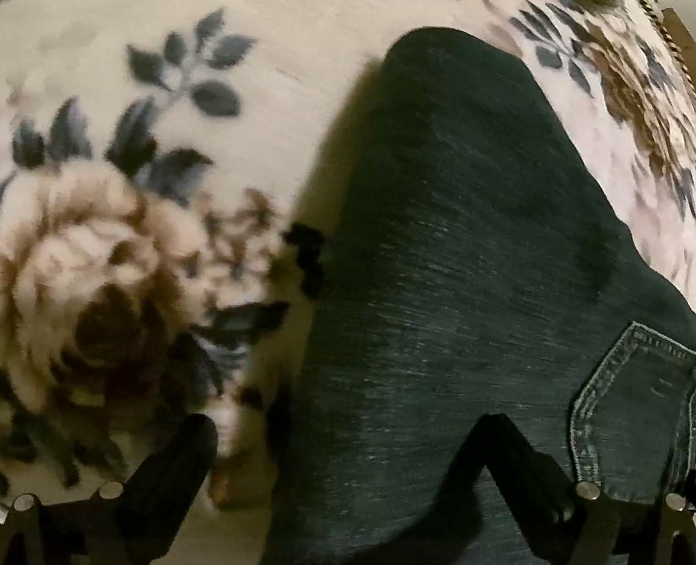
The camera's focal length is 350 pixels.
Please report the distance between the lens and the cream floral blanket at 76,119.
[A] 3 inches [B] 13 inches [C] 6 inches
A

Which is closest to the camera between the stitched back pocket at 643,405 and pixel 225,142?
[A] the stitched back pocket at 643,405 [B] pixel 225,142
B

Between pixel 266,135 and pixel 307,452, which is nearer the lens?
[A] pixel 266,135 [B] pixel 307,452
B

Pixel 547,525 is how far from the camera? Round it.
2 inches

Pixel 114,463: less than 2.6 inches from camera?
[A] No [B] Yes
A

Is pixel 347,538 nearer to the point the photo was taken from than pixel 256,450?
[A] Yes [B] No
A

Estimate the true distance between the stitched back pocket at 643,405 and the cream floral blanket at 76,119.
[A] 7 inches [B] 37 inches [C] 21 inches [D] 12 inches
D

